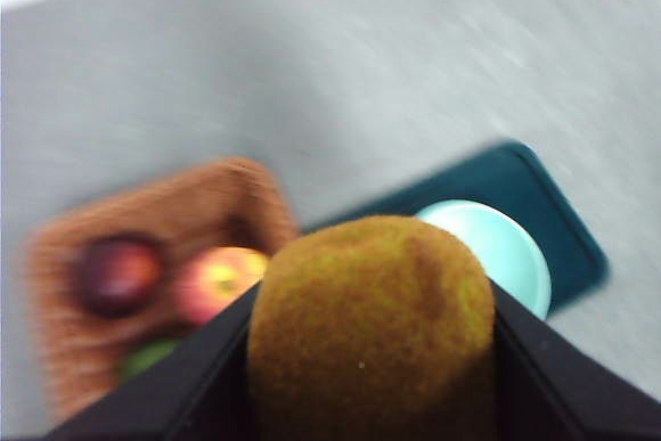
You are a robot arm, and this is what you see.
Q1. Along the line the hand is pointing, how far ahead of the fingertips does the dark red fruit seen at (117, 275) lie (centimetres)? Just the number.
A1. 22.5

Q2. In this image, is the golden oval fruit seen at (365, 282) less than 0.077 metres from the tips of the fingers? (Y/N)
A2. Y

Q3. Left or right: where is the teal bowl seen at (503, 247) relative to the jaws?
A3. right

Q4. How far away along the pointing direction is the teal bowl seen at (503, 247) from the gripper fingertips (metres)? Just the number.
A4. 0.296

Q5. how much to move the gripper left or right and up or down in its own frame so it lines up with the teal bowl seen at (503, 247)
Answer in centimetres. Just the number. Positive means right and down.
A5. 11.3, 15.4

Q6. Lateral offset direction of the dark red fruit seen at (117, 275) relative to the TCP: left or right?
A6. left

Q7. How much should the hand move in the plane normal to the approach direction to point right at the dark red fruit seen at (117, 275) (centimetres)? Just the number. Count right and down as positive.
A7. -18.8, 13.6

